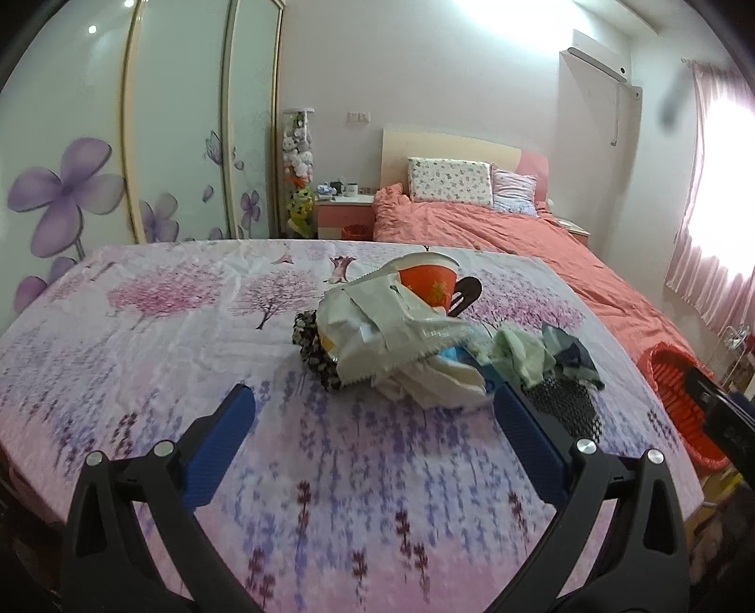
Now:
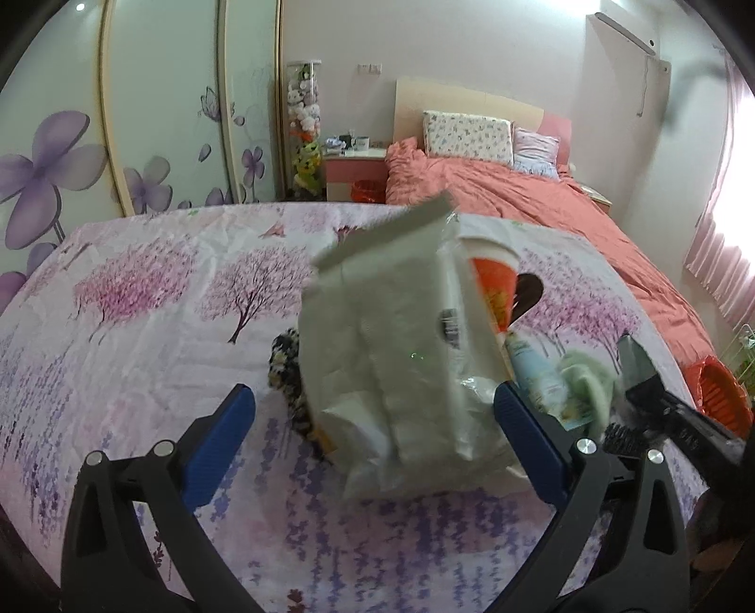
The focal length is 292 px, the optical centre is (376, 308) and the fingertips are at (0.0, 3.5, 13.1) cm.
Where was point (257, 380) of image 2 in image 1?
[279, 351]
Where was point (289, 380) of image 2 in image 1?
[307, 336]
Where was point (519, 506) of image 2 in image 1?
[469, 427]
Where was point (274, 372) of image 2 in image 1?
[297, 332]
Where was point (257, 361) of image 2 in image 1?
[280, 339]
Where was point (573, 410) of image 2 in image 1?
[497, 353]
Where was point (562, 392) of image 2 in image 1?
[490, 344]
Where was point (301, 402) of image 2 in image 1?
[317, 347]
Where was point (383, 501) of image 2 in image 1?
[368, 417]
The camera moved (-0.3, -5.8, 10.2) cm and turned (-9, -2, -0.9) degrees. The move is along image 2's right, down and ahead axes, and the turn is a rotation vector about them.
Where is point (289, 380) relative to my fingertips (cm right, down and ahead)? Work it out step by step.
Match in image 1: (307, 336)
Lens distortion: small
Without the rotation = (307, 336) rotated by (9, 2, 0.9) degrees = (318, 289)
Parallax in y = 289 − 380 = -91 px
Pixels from centre = 289 − 308 = -19 px
Depth = (focal length × move down − pixels from centre × move ahead) / parallax = (292 × (-5.8) − (-19) × 10.2) / (-91) = (-1693.6 − (-193.8)) / (-91) = -1499.8 / (-91) = 16.5 cm
Right of the camera ≈ -5.2 cm
Down from the camera ≈ 4.3 cm
Offset = (right, down, depth) − fingertips = (-5.2, 4.3, 16.5) − (0.0, 3.5, 13.1) = (-5.2, 0.8, 3.4) cm
Would the fingertips close on that exact spot? no
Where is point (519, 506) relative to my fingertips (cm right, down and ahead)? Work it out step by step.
Match in image 1: (469, 427)
Lens distortion: too large to triangulate
Estimated depth ≈ 13.6 cm
Right of the camera ≈ 9.1 cm
Down from the camera ≈ 12.6 cm
Offset = (right, down, depth) − fingertips = (9.1, 12.6, 13.6) − (0.0, 3.5, 13.1) = (9.1, 9.1, 0.5) cm
Would the fingertips close on that exact spot? no
